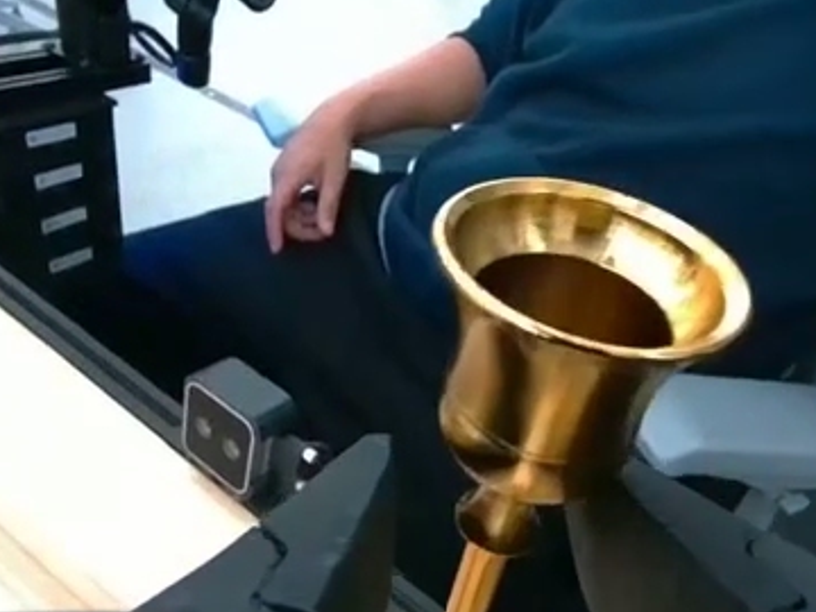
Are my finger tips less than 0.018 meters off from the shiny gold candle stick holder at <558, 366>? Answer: no
